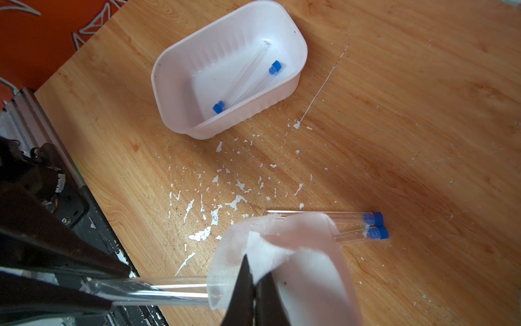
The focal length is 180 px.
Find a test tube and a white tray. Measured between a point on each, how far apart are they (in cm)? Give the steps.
Test tube: at (232, 94), depth: about 34.6 cm
White tray: at (196, 69), depth: about 36.8 cm
Difference in the image plane: about 9.2 cm
Depth difference = 36.8 - 34.6 = 2.2 cm
Distance = sqrt(difference in the image plane^2 + depth difference^2) = sqrt(9.2^2 + 2.2^2) = 9.5 cm
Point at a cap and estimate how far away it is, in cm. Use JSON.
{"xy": [275, 67], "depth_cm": 33.0}
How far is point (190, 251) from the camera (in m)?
0.291
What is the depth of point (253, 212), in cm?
28.8
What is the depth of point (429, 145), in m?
0.266
